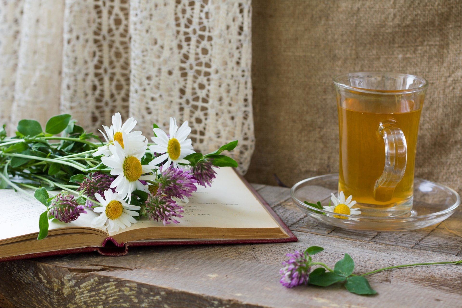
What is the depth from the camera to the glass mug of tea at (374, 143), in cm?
89.5
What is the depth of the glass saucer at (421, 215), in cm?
92.6
